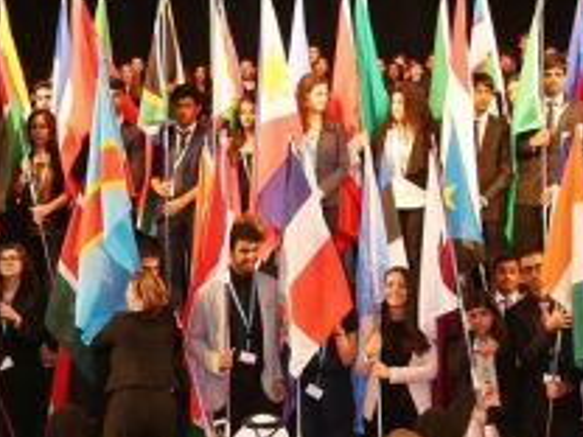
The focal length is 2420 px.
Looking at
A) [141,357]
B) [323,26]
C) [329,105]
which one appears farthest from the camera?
[323,26]

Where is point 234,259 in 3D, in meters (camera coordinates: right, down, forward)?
(-0.32, 0.22, 13.42)

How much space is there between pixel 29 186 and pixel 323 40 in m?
10.4

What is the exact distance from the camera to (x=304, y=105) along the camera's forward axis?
15.5 meters

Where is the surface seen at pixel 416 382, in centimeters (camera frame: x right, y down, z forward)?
(69, 91, 1346)

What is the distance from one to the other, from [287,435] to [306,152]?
3115 millimetres

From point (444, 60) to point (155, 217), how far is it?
7.43ft

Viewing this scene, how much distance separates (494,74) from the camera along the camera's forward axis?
1789 cm

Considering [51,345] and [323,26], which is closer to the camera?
[51,345]

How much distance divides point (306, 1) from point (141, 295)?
12.9 m

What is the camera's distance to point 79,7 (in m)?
16.2

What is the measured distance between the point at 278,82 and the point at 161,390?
2964 millimetres

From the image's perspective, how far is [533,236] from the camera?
53.6ft

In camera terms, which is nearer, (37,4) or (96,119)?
(96,119)

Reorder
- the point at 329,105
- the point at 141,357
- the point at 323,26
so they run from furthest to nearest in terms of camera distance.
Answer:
the point at 323,26 > the point at 329,105 > the point at 141,357

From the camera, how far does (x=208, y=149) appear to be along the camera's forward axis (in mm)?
13695

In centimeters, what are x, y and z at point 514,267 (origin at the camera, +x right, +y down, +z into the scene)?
(126, 28, 1370)

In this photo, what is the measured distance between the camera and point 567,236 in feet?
43.7

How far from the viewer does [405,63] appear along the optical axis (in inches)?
871

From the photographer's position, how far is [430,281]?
43.4 feet

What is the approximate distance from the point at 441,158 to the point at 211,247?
279 cm

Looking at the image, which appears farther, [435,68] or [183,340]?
[435,68]

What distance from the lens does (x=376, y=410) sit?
44.4 ft
